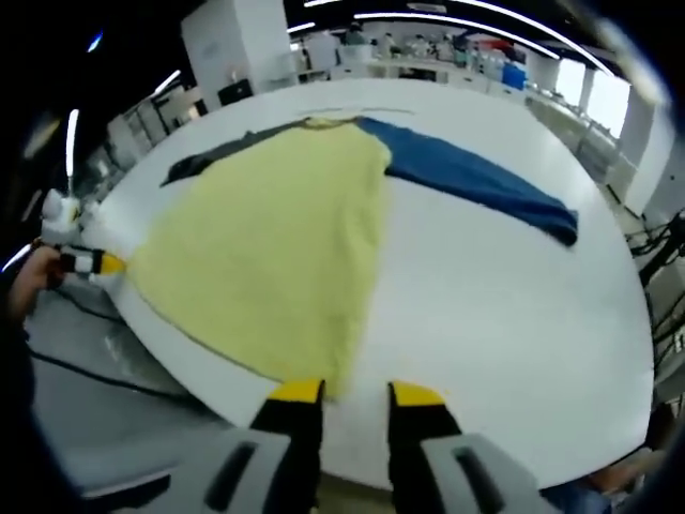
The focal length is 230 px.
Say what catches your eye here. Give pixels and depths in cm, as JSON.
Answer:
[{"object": "garment", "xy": [278, 236], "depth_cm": 20.2}]

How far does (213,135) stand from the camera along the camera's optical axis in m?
0.52

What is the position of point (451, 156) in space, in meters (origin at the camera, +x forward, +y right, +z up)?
(0.258, 0.137, 0.162)

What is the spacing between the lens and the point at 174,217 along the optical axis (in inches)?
10.51

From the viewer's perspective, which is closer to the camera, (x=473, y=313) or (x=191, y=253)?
(x=473, y=313)

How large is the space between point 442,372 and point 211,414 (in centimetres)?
17.5

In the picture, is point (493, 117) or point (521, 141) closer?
point (521, 141)

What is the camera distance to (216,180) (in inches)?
11.28

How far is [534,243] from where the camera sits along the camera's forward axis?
0.16 meters

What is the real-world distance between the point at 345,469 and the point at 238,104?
1.40 meters

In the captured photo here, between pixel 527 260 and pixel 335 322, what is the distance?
0.17 metres

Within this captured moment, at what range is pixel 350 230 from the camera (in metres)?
0.19

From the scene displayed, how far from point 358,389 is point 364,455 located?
0.151 feet

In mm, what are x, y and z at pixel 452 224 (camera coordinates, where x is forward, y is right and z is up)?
(181, 88, 44)

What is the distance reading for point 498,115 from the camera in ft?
1.33

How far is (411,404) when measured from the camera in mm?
82

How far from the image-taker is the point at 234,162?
0.31m
